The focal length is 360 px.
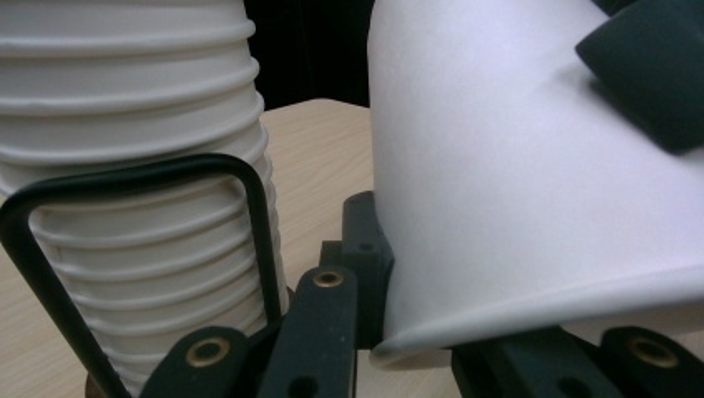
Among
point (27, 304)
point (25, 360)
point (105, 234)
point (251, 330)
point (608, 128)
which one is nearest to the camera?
point (608, 128)

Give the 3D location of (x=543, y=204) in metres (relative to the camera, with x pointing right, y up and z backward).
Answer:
(0.033, -0.001, -0.061)

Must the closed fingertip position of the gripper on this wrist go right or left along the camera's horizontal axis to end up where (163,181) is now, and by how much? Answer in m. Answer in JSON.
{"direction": "left", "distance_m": 0.063}

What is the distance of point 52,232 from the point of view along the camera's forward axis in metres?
0.106

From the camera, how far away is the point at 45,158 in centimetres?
9.3

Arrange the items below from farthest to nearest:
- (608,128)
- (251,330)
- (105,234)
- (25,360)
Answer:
(25,360)
(251,330)
(105,234)
(608,128)

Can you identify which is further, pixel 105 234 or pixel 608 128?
pixel 105 234

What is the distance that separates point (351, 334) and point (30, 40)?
9.7 cm

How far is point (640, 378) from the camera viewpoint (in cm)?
5.1

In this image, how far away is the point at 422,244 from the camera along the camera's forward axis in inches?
3.02

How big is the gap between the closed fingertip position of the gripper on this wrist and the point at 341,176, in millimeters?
272

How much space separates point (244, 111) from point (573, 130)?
0.319ft

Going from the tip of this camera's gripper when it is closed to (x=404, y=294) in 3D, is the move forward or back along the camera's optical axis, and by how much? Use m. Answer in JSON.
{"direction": "back", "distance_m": 0.036}

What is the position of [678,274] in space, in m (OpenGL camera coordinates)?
(0.046, -0.011, -0.050)

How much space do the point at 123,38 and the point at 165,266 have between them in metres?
0.067

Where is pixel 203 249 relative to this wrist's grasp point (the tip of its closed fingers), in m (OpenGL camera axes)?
(-0.060, -0.009, -0.008)

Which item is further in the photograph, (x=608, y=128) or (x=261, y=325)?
(x=261, y=325)

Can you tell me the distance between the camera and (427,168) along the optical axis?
0.080m

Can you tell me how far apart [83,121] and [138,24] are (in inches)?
1.14

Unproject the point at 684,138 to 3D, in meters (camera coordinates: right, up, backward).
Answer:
(0.051, 0.009, -0.055)

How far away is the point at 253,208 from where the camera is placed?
4.88 inches

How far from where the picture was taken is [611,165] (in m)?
0.059

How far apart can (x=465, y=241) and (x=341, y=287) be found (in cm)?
2.5

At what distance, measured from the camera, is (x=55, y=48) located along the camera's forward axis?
3.26 inches

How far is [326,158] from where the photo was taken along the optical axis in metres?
0.426

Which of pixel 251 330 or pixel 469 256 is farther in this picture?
pixel 251 330

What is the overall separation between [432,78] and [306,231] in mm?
226
